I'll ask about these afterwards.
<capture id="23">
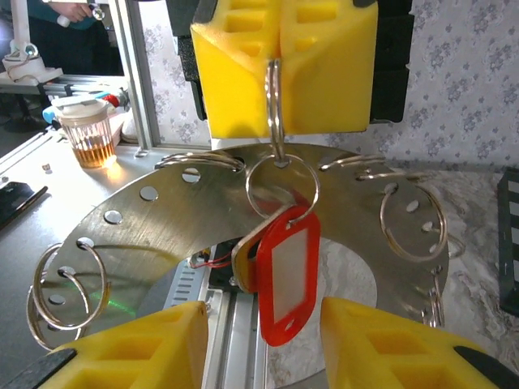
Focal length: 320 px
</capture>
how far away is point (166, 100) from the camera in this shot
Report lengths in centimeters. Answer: 69.8 cm
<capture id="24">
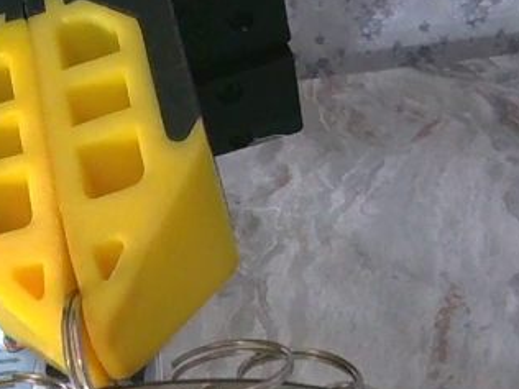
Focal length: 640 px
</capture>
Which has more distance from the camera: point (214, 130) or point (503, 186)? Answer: point (503, 186)
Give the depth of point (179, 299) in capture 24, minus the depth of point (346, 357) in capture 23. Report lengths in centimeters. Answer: 3.7 cm
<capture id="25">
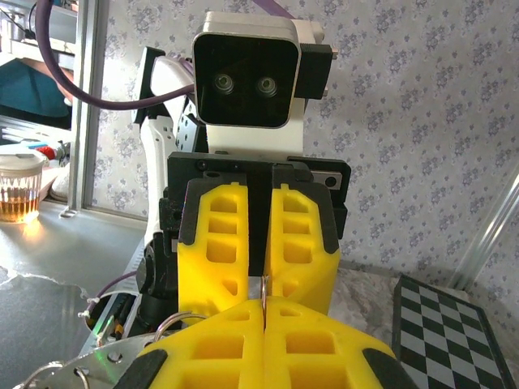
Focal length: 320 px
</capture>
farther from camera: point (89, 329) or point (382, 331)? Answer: point (382, 331)
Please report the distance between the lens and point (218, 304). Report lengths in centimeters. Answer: 10.1 cm
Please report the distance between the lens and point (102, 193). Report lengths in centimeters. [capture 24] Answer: 10.7 cm
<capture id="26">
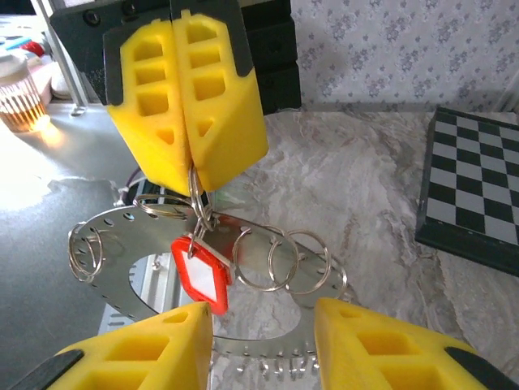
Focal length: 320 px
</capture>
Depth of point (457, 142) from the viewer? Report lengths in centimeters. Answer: 58.4 cm
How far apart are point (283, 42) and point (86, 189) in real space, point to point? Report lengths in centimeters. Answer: 47.5 cm
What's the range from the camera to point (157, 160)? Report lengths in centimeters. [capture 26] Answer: 10.1 cm
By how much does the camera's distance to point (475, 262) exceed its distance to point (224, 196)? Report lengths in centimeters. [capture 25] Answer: 72.5 cm
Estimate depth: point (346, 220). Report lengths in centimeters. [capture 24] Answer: 54.6 cm
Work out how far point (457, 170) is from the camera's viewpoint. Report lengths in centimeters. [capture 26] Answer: 52.7 cm
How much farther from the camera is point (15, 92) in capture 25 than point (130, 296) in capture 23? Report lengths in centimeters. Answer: 89.1 cm
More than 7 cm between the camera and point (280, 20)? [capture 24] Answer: yes
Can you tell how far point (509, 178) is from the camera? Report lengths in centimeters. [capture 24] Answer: 58.0 cm
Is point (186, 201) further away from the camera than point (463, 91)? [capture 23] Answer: no
